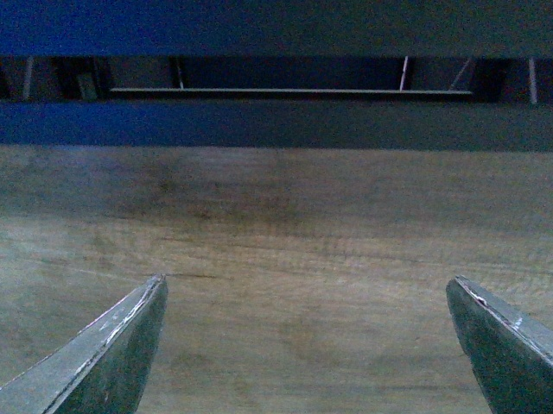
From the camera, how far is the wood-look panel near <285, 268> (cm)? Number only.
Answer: 24.2
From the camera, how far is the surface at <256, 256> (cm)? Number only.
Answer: 23.9
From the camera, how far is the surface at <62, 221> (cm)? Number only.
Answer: 23.5
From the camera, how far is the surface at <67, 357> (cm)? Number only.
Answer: 6.7
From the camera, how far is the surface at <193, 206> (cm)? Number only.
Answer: 22.3
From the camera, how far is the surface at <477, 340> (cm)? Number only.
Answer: 8.7
